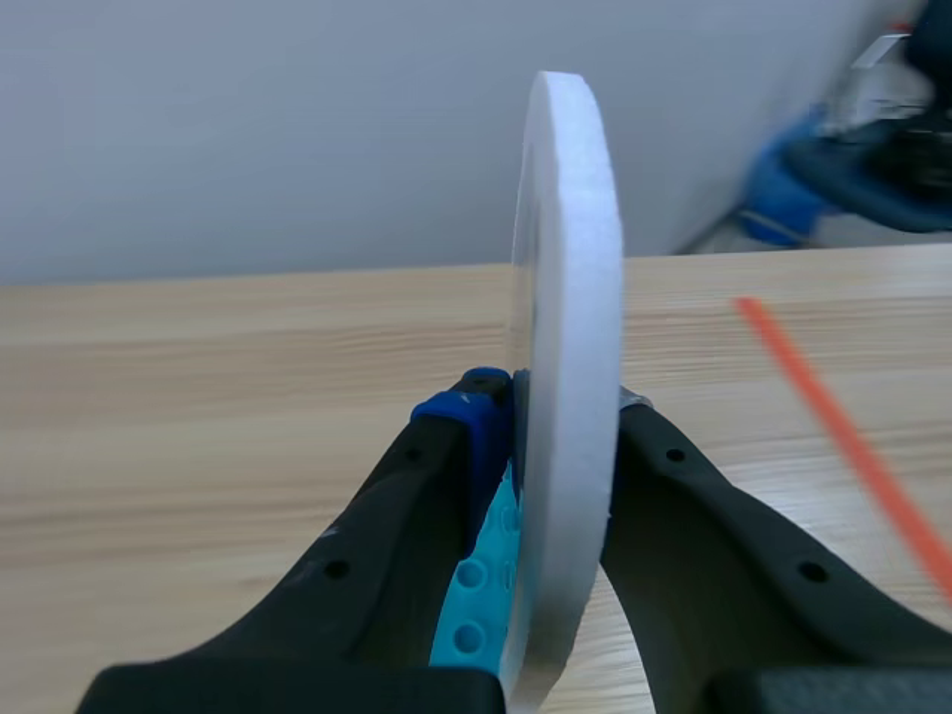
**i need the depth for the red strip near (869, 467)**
33.6cm

